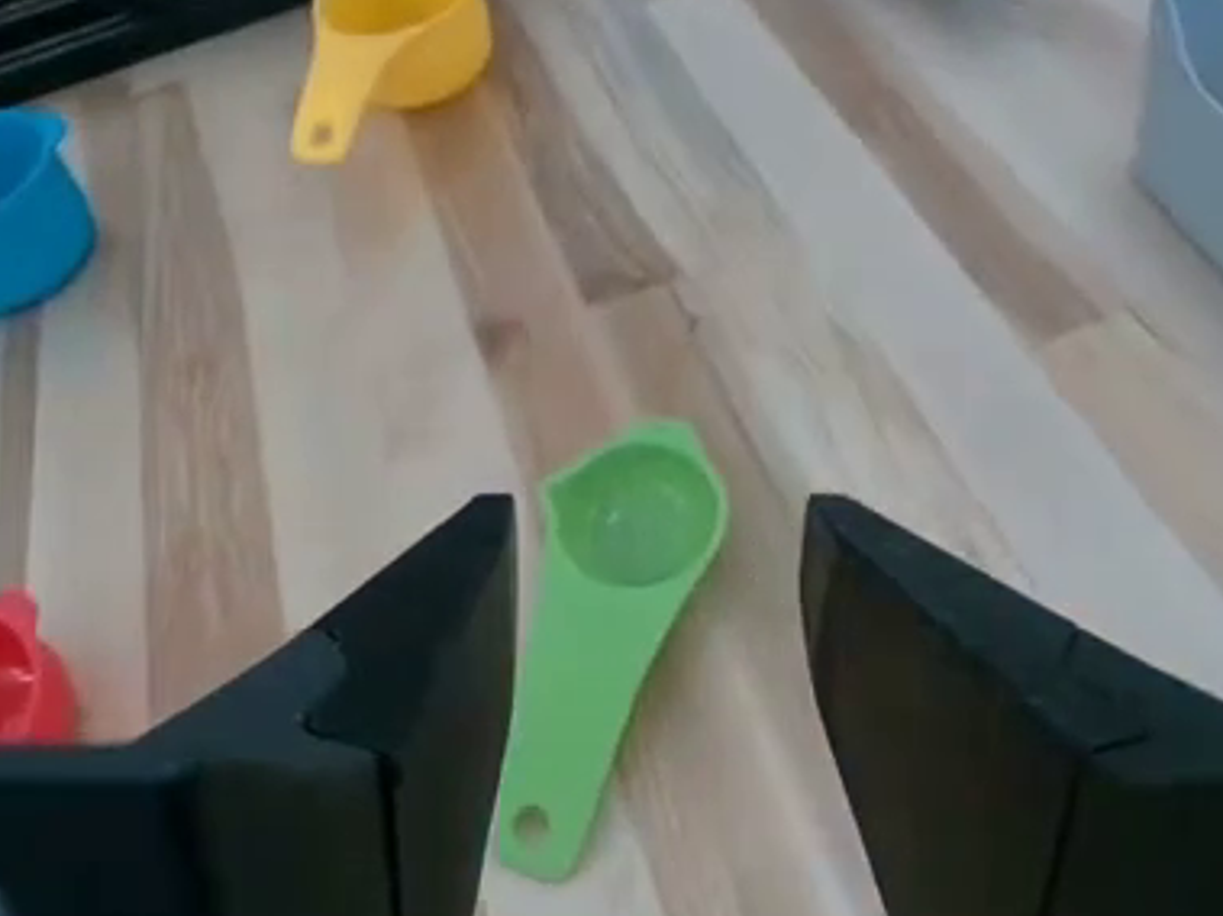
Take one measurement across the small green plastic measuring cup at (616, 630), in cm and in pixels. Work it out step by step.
Real span ≈ 12.2 cm
Opposite edges: (585, 846), (647, 425)
Span in the image = √((647 − 585)² + (846 − 425)²) = 426 px
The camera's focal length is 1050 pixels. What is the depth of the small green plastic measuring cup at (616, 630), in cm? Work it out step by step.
Distance = focal length × real span ÷ span in the image = 1050 × 12.2 ÷ 426 = 30.1 cm
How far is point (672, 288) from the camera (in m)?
0.399
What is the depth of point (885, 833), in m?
0.085
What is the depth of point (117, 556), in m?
0.367
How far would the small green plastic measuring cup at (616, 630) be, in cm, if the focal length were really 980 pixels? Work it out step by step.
Distance = focal length × real span ÷ span in the image = 980 × 12.2 ÷ 426 = 28.1 cm
